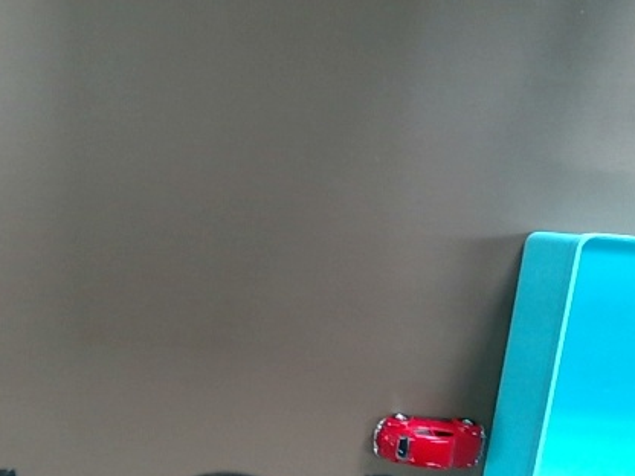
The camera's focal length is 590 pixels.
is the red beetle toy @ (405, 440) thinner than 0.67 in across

no

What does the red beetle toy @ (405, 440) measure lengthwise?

About 9.6 cm, I think.

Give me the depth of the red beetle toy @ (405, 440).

51.9 cm from the camera.

